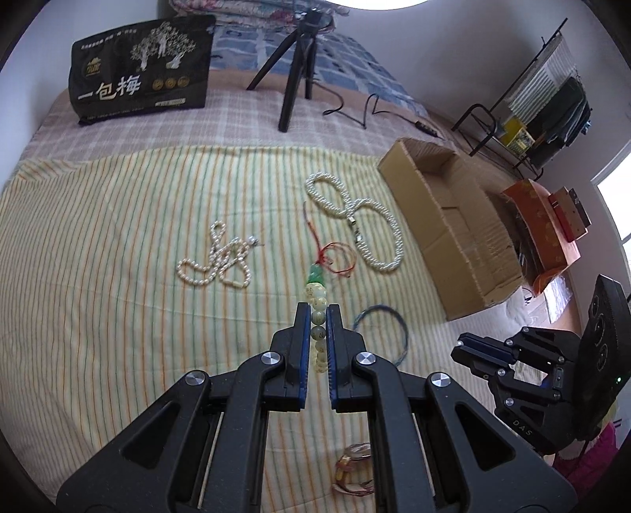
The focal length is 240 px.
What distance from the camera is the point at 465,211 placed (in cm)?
37.3

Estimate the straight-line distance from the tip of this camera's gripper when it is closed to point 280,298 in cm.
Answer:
8.8

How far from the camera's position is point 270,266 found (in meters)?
0.223

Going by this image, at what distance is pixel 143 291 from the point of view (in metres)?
0.168

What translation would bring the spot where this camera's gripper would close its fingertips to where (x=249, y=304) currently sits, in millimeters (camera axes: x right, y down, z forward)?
(-58, 12, 69)

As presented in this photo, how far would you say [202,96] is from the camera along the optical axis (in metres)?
0.283

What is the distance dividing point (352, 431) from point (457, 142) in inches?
78.11

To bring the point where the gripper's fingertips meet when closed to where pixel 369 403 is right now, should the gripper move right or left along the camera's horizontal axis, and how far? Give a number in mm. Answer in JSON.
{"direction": "right", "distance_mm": 17}

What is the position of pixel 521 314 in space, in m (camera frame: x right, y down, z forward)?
(0.407, 0.130, 0.341)

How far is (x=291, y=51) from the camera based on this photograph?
1.903ft

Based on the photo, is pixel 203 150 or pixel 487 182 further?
pixel 487 182

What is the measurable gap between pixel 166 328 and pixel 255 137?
0.257 metres

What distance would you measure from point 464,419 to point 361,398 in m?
0.034

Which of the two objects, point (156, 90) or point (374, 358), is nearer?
point (374, 358)

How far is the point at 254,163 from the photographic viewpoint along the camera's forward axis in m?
0.275

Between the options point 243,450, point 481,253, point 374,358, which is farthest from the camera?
point 481,253

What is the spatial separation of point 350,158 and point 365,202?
8.1 centimetres

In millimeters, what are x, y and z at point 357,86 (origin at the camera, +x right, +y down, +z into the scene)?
(113, -449, 556)

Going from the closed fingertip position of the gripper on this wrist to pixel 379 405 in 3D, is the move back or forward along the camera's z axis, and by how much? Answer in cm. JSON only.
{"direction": "back", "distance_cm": 7.5}

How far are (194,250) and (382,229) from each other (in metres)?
0.215

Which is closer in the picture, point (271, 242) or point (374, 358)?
point (374, 358)

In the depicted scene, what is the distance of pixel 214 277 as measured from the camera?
0.199 metres

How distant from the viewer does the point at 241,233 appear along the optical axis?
0.227 meters

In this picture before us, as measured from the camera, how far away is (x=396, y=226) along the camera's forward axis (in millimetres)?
295

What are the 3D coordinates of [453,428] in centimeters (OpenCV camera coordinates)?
(3.6, 4.7, 4.2)

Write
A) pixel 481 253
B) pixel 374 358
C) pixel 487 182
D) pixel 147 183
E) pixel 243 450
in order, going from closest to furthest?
pixel 243 450 < pixel 374 358 < pixel 147 183 < pixel 481 253 < pixel 487 182

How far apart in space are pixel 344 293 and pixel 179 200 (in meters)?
0.192
